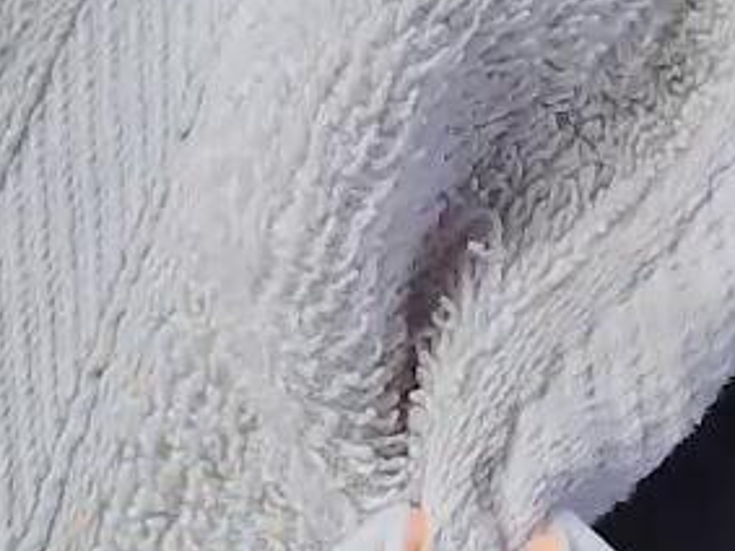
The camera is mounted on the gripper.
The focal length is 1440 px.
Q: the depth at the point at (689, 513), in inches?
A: Somewhere near 4.8 inches.
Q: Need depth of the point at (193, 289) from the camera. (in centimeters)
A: It's roughly 13.5 centimeters from the lens.
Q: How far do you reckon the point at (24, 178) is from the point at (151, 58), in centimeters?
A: I get 1.8 centimeters.
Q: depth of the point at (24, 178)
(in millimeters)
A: About 141 millimeters.
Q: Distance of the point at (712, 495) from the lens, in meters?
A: 0.121 meters or so.
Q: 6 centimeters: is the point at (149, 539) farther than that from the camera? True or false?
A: true
